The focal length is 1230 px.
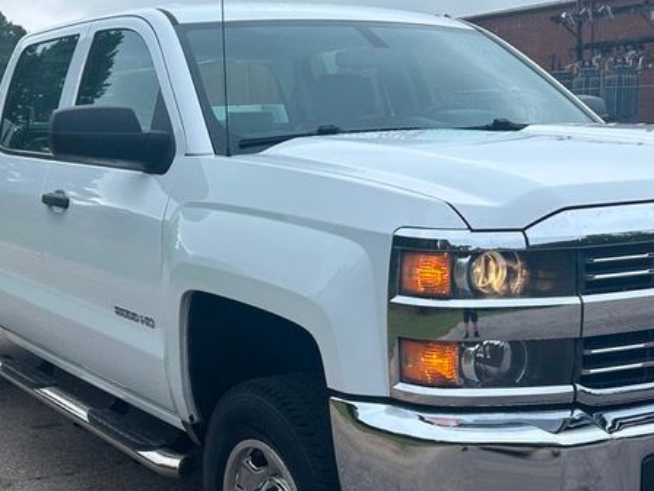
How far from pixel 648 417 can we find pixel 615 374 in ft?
0.43

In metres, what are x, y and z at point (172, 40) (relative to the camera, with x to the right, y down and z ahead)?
(-0.55, -0.73, 4.52)

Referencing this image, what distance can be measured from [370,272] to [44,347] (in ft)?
9.20

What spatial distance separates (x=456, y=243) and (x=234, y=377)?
4.66ft

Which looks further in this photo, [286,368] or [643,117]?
[643,117]

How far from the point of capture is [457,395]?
9.59ft

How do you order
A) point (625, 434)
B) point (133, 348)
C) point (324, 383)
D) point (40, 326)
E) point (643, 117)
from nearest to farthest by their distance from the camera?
point (625, 434)
point (324, 383)
point (133, 348)
point (40, 326)
point (643, 117)

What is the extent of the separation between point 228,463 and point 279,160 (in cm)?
93

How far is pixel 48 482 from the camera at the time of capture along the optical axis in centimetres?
549

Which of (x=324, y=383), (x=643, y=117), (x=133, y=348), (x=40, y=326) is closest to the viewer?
(x=324, y=383)

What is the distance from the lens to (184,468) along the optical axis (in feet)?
13.5

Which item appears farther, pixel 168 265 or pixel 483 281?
pixel 168 265

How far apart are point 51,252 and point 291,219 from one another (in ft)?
6.48

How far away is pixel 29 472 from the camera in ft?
18.6

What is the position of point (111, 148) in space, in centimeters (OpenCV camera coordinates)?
(-70, -31, 406)

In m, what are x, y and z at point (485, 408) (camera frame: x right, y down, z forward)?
(0.38, 0.39, 2.92)

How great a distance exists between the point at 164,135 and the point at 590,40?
39478 mm

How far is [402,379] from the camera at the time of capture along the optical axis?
2.99 metres

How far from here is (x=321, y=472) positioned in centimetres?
324

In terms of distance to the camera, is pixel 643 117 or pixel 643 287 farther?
pixel 643 117

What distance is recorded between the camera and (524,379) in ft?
9.62

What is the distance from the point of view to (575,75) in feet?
130

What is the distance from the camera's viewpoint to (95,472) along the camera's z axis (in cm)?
563
